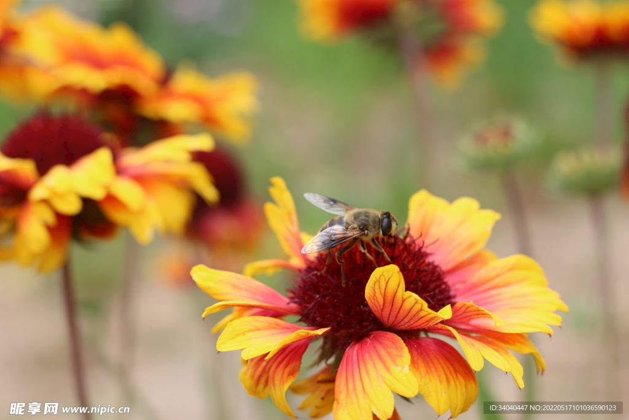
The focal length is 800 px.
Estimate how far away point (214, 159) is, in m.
0.247
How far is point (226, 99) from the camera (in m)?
0.211
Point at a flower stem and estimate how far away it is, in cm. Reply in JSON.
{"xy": [607, 300], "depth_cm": 18.2}
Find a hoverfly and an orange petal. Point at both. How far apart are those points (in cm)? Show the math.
Hoverfly: at (349, 229), depth ≈ 13.0 cm
Orange petal: at (513, 295), depth ≈ 12.5 cm
Gap in the image plane ≈ 2.7 cm
Depth gap = 13.0 - 12.5 = 0.5 cm
Straight-line distance = √(gap in the image plane² + depth gap²) = √(2.7² + 0.5²) = 2.7 cm
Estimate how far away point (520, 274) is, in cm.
12.7
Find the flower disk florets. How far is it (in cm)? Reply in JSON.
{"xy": [351, 295], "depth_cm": 12.2}
